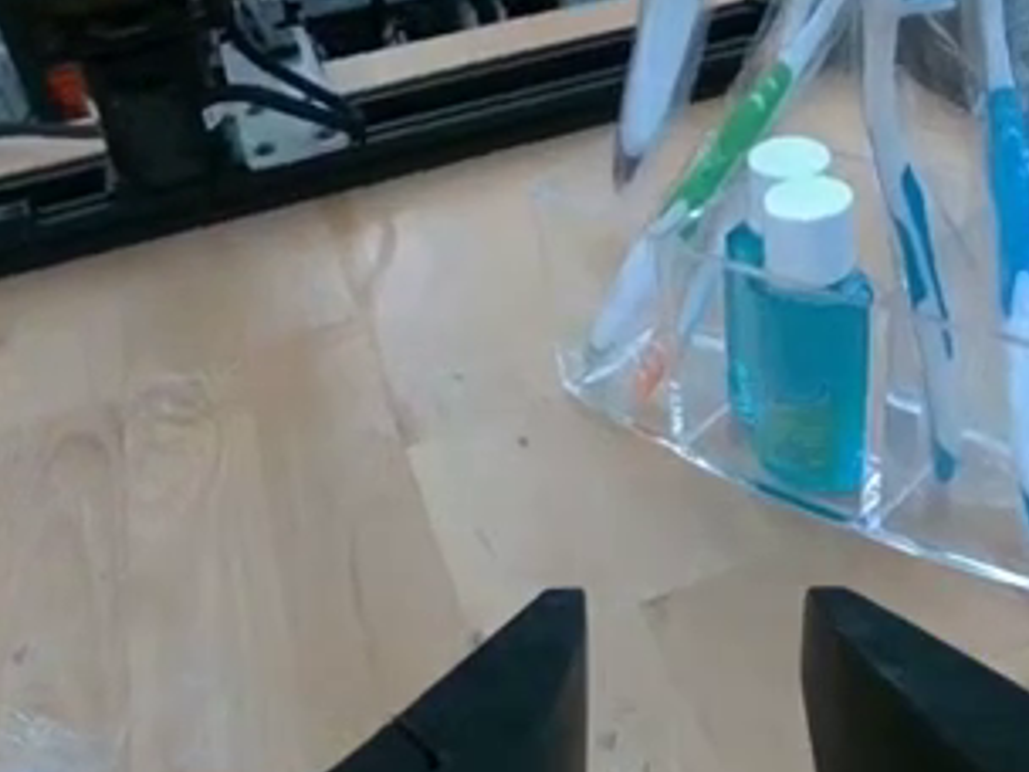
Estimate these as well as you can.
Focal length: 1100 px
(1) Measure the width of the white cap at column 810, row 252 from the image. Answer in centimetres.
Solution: I'd estimate 2.2 cm.
